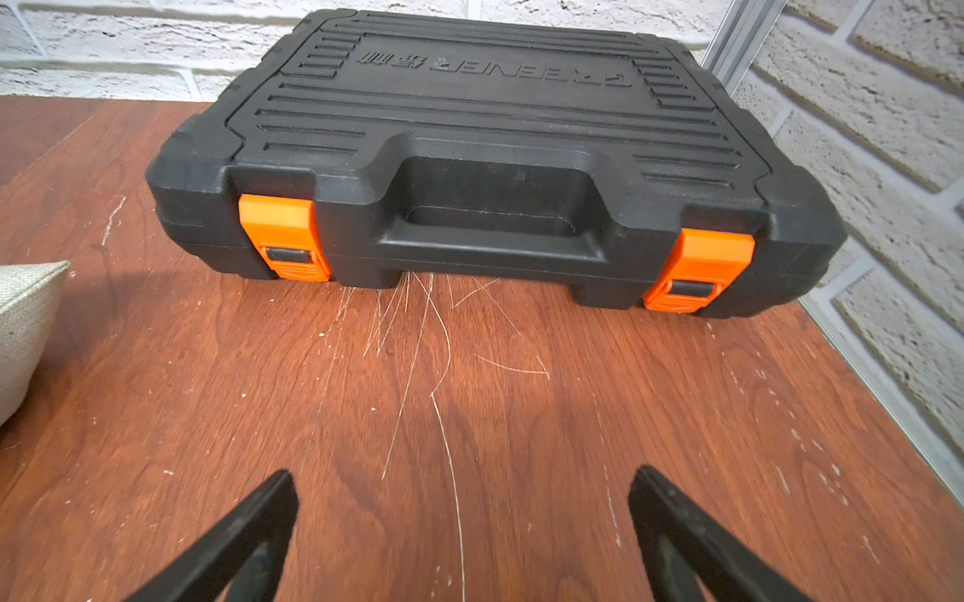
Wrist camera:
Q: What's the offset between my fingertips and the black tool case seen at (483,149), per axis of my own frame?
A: 0.7cm to the right, then 7.2cm up, then 13.6cm forward
